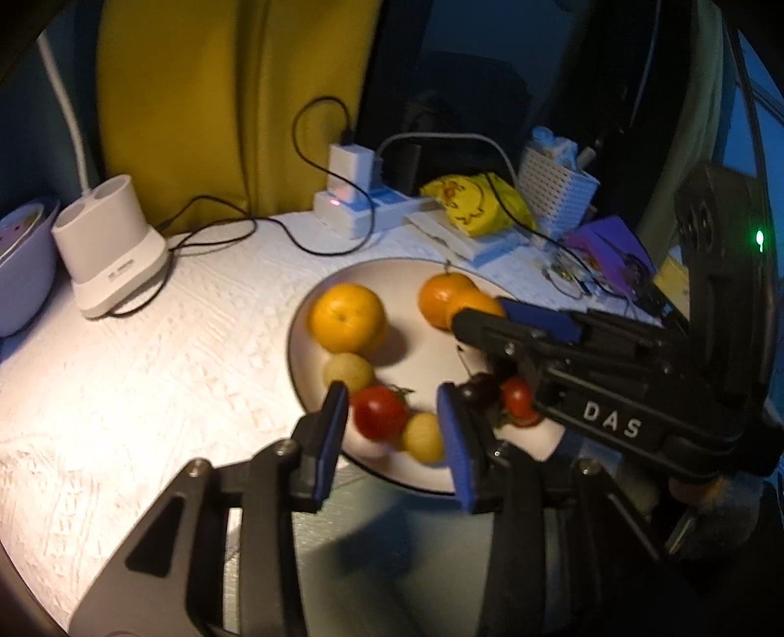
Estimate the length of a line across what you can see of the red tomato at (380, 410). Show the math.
Physical size ≈ 2.8 cm
Edge pixels: (380, 384), (380, 443)
Size in pixels = 443 - 384 = 59 px
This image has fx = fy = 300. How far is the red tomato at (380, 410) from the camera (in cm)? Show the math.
Distance = focal length · physical size / size in pixels = 300 · 2.8 / 59 = 14.2 cm
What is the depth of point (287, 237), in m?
0.277
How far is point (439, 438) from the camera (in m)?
0.135
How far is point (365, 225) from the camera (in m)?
0.290
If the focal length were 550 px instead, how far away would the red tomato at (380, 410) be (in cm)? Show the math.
Distance = focal length · physical size / size in pixels = 550 · 2.8 / 59 = 26.1 cm
